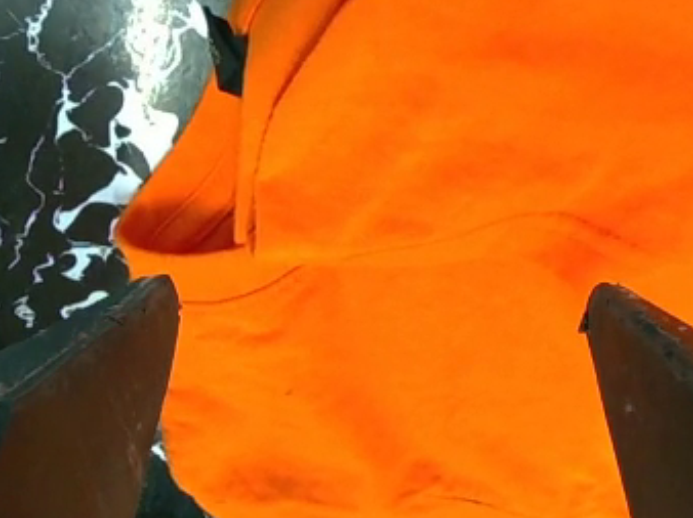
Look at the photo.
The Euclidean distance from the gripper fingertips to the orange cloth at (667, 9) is 10.2 cm.
